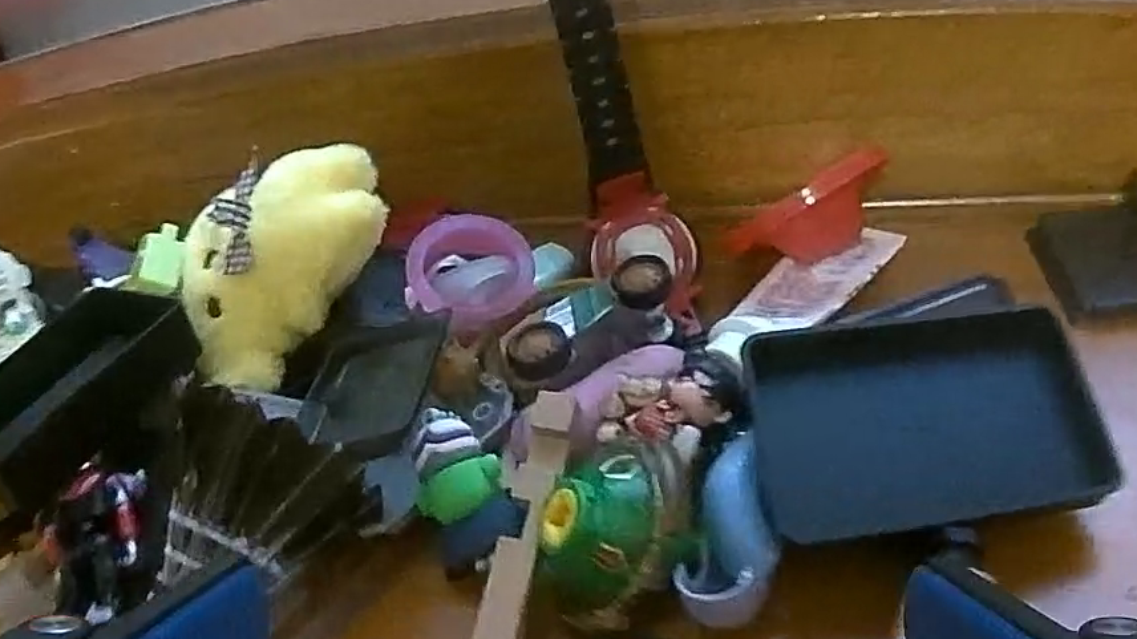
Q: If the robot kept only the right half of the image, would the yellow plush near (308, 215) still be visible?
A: no
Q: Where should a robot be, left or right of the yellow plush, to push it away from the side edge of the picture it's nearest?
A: left
